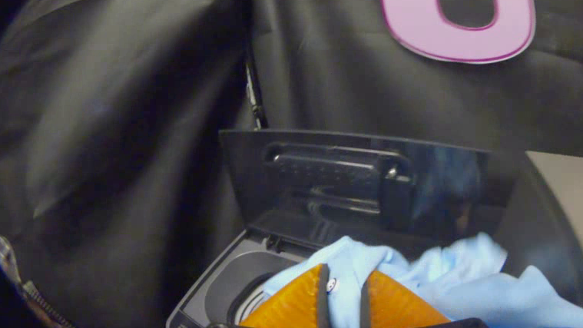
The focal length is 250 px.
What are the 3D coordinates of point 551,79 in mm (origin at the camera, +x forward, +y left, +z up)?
(216, -404, 165)

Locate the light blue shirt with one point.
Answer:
(463, 296)

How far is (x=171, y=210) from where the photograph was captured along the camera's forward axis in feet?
1.313

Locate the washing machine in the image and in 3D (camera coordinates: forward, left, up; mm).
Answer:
(217, 296), at (339, 131, -238)

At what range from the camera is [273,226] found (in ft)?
1.261

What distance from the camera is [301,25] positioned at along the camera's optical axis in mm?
400

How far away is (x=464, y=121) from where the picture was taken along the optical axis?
1.148 ft

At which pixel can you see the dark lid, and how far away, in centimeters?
(340, 181), 28.1 centimeters

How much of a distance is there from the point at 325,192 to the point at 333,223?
5.8cm

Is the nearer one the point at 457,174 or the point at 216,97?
the point at 457,174

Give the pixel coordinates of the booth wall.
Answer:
(117, 108)

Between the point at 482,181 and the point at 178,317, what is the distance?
464 millimetres

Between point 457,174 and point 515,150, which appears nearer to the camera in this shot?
point 457,174

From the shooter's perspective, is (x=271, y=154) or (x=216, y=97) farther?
(x=216, y=97)

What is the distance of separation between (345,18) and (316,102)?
194mm

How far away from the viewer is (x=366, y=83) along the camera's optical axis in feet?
1.372

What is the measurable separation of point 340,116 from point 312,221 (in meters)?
0.245

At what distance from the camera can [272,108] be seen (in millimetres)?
488

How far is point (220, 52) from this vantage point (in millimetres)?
401

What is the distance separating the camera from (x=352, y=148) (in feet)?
0.844

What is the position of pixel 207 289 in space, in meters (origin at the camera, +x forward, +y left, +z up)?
(0.339, 0.147, -0.224)
